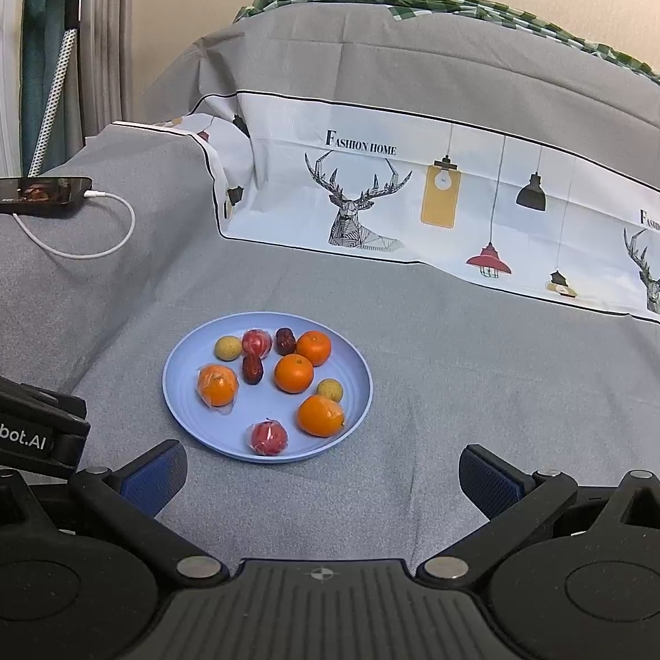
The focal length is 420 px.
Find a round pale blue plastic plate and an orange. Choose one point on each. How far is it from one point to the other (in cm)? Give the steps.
Round pale blue plastic plate: pixel (226, 432), depth ~ 35.9 cm
Orange: pixel (319, 415), depth ~ 35.9 cm
Difference in the image plane ~ 8.4 cm
Depth difference = 35.9 - 35.9 = 0.0 cm
Straight-line distance = sqrt(difference in the image plane**2 + depth difference**2) = sqrt(8.4**2 + 0.0**2) = 8.4 cm
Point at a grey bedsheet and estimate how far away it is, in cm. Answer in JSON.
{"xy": [591, 395], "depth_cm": 44.7}
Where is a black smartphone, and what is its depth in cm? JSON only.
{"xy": [35, 196], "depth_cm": 33.4}
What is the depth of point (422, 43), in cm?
59.5
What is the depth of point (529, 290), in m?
0.63
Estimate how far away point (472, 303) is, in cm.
57.8
